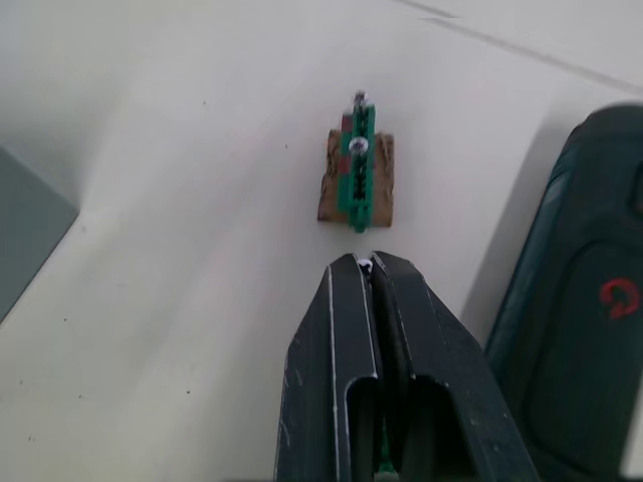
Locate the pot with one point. I don't see a pot.
Locate a small green terminal block with one point. (356, 175)
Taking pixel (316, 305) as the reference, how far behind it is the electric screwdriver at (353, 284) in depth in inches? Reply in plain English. I don't see any electric screwdriver in this image.
